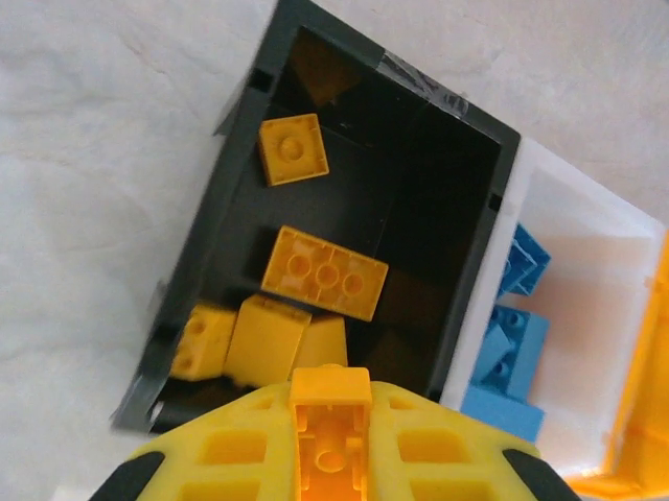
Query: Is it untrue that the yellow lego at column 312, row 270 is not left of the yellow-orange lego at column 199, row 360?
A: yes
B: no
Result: B: no
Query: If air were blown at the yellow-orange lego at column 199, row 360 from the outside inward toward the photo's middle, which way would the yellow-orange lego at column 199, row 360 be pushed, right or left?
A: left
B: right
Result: B: right
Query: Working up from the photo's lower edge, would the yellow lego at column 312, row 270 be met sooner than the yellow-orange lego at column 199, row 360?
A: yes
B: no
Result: B: no
